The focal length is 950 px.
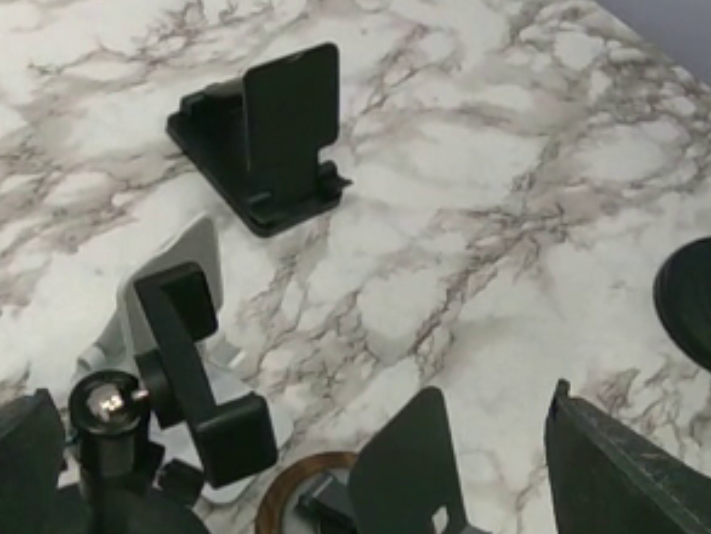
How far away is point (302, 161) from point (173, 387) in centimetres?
31.8

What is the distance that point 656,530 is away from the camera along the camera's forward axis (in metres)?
0.101

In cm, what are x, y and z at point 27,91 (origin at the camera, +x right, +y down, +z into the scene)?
(-21.9, -11.7, 63.4)

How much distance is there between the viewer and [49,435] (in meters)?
0.145

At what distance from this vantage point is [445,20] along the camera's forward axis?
0.783 meters

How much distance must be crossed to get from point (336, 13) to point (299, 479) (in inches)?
16.14

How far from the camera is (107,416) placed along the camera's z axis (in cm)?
30.6

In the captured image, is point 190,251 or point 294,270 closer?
point 190,251

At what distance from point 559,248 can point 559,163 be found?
0.279ft

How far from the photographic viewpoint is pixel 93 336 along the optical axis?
527mm

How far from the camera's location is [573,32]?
0.813 meters

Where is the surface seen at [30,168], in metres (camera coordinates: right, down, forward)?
(-0.203, -0.061, 0.592)

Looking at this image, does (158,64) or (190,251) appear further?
(158,64)

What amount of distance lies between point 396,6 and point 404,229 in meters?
0.243

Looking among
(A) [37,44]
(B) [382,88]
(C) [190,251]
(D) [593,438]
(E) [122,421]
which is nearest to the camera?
(D) [593,438]

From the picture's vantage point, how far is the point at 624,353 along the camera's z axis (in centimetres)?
60.5

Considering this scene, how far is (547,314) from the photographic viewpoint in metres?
0.609

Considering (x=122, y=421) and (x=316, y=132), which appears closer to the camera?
(x=122, y=421)

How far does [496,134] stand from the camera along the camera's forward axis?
709 mm

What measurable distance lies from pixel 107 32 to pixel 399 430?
0.418 meters

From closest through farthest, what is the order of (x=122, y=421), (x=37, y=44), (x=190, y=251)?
(x=122, y=421), (x=190, y=251), (x=37, y=44)

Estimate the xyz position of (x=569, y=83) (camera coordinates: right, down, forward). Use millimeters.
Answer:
(170, -146, 767)

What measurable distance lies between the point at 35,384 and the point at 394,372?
201 mm
